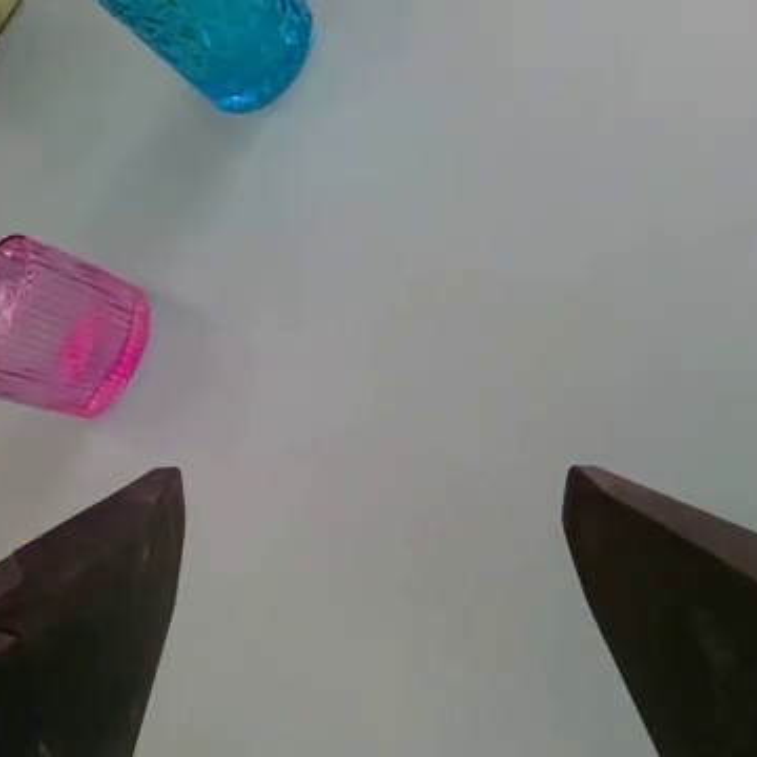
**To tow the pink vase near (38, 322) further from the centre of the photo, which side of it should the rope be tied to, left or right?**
left

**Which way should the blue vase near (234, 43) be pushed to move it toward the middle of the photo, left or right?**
right

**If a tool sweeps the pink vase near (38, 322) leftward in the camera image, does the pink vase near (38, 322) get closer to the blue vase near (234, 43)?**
no

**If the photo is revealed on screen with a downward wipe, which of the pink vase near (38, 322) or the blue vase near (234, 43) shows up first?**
the blue vase

